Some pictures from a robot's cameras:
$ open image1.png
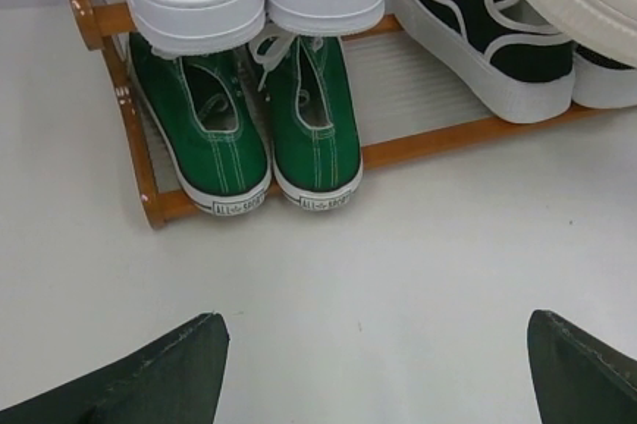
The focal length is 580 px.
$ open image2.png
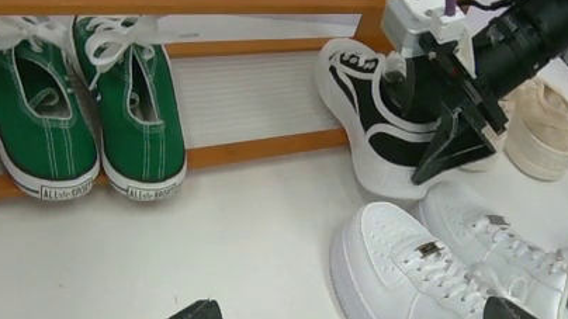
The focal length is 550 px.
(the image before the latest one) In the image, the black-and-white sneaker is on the right.
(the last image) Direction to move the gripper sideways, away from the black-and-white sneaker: left.
